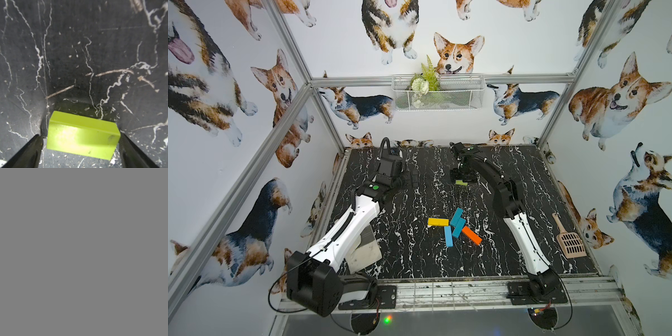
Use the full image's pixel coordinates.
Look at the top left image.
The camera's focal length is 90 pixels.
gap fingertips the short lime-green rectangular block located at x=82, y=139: 0.7 in
